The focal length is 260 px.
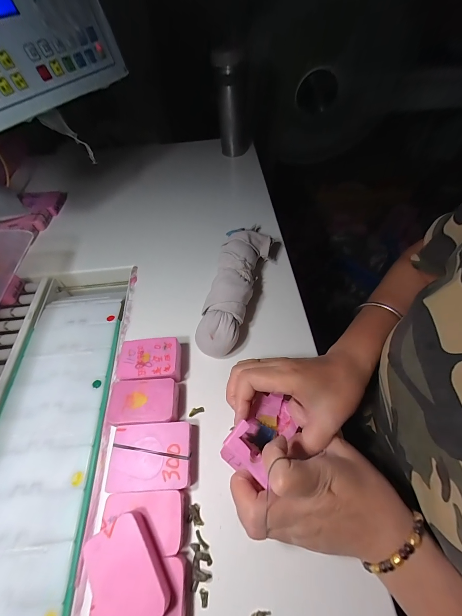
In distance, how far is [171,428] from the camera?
0.880 ft

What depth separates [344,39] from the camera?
1.810ft

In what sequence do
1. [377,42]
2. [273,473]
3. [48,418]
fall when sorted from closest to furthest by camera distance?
1. [273,473]
2. [48,418]
3. [377,42]

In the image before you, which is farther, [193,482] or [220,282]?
[220,282]

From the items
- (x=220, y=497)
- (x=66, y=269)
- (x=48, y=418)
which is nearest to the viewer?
(x=220, y=497)

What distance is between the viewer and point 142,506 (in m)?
0.236

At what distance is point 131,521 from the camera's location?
216mm

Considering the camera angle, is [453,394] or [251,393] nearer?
[453,394]

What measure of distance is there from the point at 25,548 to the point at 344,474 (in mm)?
286

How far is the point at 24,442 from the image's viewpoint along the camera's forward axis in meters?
0.277

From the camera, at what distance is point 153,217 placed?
81.4cm

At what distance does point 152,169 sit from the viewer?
704 mm

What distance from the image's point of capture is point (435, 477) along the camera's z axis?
0.629ft

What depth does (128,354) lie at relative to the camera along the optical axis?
307 millimetres

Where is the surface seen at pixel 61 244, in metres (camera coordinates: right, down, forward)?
(-0.305, -0.113, 0.463)

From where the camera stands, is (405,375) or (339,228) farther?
(339,228)

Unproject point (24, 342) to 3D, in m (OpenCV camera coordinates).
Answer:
(-0.278, 0.047, 0.348)

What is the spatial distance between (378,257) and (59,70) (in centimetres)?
125.4

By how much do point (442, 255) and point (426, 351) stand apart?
121mm

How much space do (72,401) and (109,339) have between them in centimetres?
8.3

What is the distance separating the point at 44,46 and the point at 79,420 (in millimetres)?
423

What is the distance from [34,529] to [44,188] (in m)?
0.771

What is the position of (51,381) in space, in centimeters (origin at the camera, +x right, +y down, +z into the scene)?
(-21.9, 8.9, 31.4)
